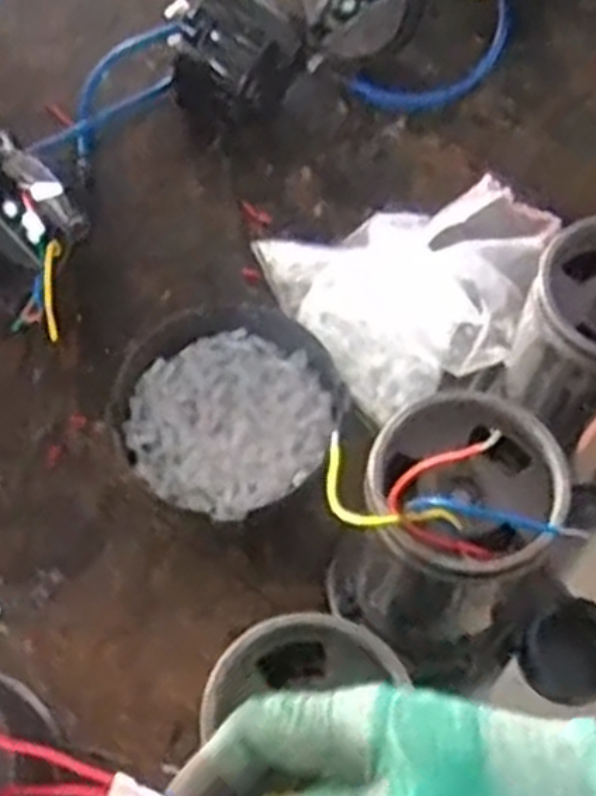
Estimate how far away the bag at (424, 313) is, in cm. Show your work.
Endpoints: (314, 334), (554, 214)
True span ≈ 17.2 cm
Span in pixels = √((554 − 314)² + (334 − 214)²) = 268 px
Focal length ≈ 1030 px
Distance from the camera = focal length × true span ÷ span in pixels = 1030 × 17.2 ÷ 268 = 66.1 cm
